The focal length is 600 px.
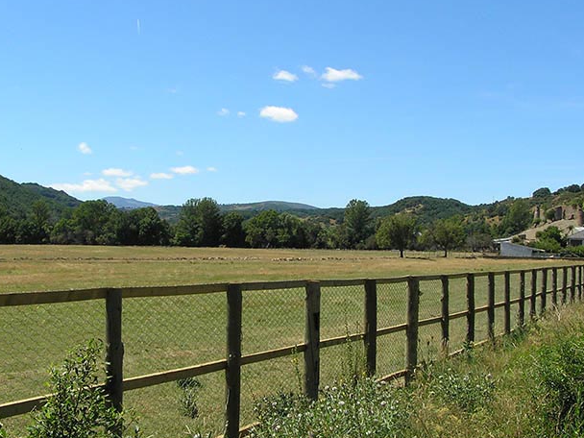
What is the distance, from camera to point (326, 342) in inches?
275

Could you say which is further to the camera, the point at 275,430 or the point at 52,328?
the point at 52,328

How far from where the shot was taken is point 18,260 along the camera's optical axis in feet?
183

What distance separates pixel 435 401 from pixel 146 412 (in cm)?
383

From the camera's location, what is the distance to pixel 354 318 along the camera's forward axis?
1745 cm

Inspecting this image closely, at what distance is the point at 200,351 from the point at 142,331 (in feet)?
7.44

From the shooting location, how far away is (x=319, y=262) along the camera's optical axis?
243 ft

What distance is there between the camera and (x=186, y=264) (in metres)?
61.4

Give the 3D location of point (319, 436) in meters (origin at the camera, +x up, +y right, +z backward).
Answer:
(-1.73, 0.22, -4.76)

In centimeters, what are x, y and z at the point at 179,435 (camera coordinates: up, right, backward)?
(-243, -126, -670)

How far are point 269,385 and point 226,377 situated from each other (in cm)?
372

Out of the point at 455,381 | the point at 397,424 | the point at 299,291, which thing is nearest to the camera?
the point at 397,424

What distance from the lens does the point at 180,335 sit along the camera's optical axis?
15.0 metres

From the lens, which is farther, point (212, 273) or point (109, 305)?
point (212, 273)

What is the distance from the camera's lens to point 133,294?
488 centimetres

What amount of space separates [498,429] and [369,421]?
1096 mm

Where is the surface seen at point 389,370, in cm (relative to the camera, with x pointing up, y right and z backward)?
(-233, 150, -926)

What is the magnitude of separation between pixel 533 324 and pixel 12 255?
63.0m

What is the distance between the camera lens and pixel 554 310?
15.4 metres

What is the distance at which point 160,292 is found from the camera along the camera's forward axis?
16.6 feet

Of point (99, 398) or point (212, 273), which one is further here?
point (212, 273)

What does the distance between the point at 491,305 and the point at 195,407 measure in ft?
23.8

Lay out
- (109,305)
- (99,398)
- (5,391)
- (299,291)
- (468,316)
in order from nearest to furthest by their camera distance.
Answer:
(99,398) → (109,305) → (5,391) → (468,316) → (299,291)
